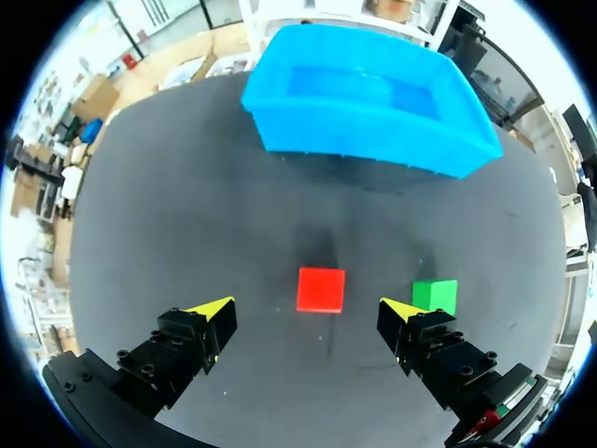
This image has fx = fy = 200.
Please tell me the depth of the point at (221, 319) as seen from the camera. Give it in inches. The point at (221, 319) sits about 3.5in away.
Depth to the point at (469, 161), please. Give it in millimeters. Close to 133mm.
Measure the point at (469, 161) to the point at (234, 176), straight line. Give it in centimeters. My estimate is 22.7cm.
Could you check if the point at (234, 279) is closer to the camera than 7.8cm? nope
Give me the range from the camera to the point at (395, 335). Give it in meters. 0.076m or so.
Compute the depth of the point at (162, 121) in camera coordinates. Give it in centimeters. It's about 18.9cm away.
